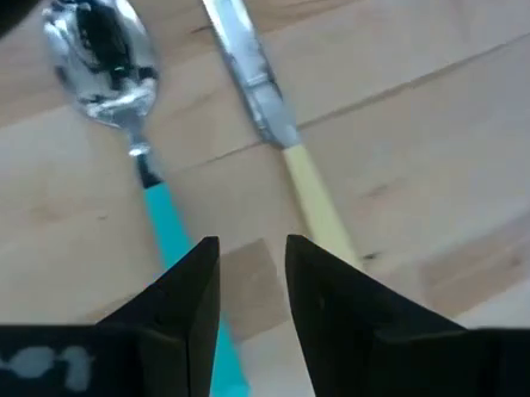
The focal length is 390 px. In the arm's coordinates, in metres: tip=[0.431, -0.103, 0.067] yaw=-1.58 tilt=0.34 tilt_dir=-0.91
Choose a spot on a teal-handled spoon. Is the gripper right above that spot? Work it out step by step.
Teal-handled spoon: at (151, 200)
Spot straight below the gripper: (203, 207)
Gap right in the picture ~ -0.024 m
Gap up in the picture ~ 0.006 m
Picture right, in the arm's axes = (cos(yaw), sin(yaw)) = (cos(-1.58), sin(-1.58)) = (-0.009, -1.000)
Picture up, in the arm's axes = (-sin(yaw), cos(yaw)) = (1.000, -0.009)
Move = gap right * picture right + gap up * picture up = -0.024 * (-0.009, -1.000) + 0.006 * (1.000, -0.009) = (0.006, 0.024) m
New position = tip + move = (0.431, -0.103) + (0.006, 0.024) = (0.437, -0.079) m
Distance to move = sqrt(0.006**2 + 0.024**2) = 0.025 m
Lined up (within 0.02 m)? 0.025 >= 0.02, so no
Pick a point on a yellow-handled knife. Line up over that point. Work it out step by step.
Yellow-handled knife: at (297, 183)
Spot straight below the gripper: (203, 207)
Gap right in the picture ~ 0.043 m
Gap up in the picture ~ 0.010 m
Picture right, in the arm's axes = (cos(yaw), sin(yaw)) = (cos(-1.58), sin(-1.58)) = (-0.009, -1.000)
Picture up, in the arm's axes = (-sin(yaw), cos(yaw)) = (1.000, -0.009)
Move = gap right * picture right + gap up * picture up = 0.043 * (-0.009, -1.000) + 0.010 * (1.000, -0.009) = (0.010, -0.043) m
New position = tip + move = (0.431, -0.103) + (0.010, -0.043) = (0.441, -0.146) m
Distance to move = sqrt(0.010**2 + (-0.043)**2) = 0.044 m
Lined up before moving (within 0.02 m)? 0.044 >= 0.02, so no
